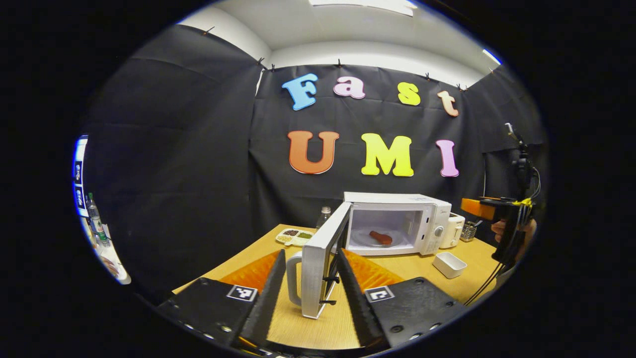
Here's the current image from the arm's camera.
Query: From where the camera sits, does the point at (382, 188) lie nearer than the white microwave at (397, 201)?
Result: No.
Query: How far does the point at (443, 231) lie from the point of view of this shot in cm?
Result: 40.9
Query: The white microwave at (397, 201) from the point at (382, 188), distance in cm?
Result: 44.5
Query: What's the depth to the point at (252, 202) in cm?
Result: 89.6
